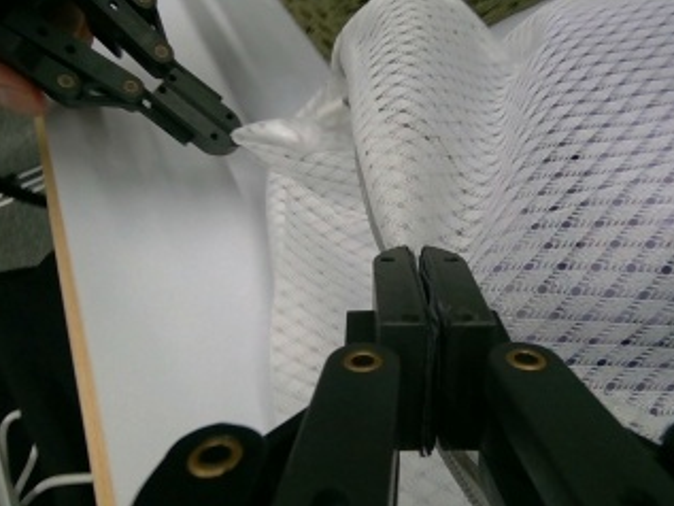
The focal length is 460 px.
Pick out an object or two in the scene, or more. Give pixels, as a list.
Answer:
- mesh (615,190)

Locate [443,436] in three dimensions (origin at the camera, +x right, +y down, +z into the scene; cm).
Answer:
(1.9, 3.2, 7.9)

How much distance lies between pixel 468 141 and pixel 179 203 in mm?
142

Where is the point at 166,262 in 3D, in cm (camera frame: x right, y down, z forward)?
(-7.8, 0.4, 22.0)

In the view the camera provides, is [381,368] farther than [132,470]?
No

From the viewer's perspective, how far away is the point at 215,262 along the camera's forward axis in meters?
0.21

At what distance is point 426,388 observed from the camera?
0.261ft

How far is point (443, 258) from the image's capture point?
0.327 ft

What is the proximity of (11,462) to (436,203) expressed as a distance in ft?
0.91

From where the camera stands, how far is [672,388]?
13.6 centimetres

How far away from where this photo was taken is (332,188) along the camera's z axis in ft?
0.71

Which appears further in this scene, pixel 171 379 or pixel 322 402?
pixel 171 379

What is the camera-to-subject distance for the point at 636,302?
0.13m

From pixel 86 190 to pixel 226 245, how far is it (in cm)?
9.1

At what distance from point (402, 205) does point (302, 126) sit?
0.08 metres

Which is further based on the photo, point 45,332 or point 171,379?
point 45,332

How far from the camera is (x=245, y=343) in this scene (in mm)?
191

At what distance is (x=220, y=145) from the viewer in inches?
8.20
